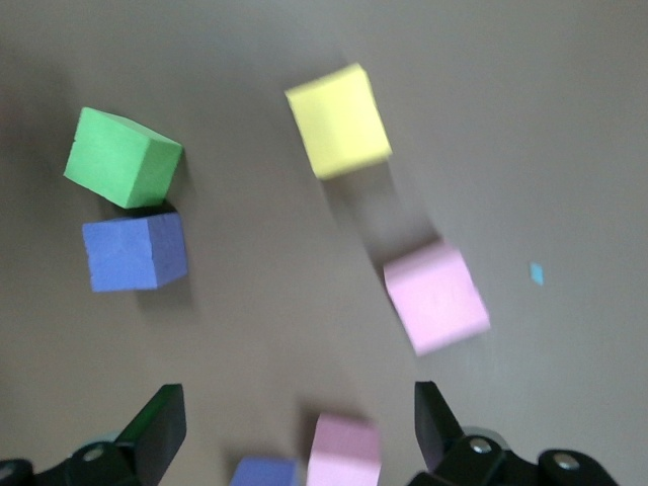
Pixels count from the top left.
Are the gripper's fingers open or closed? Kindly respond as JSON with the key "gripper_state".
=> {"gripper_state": "open"}
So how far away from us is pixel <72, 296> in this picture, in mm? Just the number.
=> 392
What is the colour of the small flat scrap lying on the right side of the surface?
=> The scrap is light blue.
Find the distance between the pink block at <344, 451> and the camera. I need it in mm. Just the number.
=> 342
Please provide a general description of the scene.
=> Several solid-coloured blocks are spread across a plain grey surface, with two of them cut off by the bottom edge of the photo. Two black gripper fingers are visible in the lower corners. A small scrap also lies on the surface at the right.
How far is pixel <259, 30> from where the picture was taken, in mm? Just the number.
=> 337
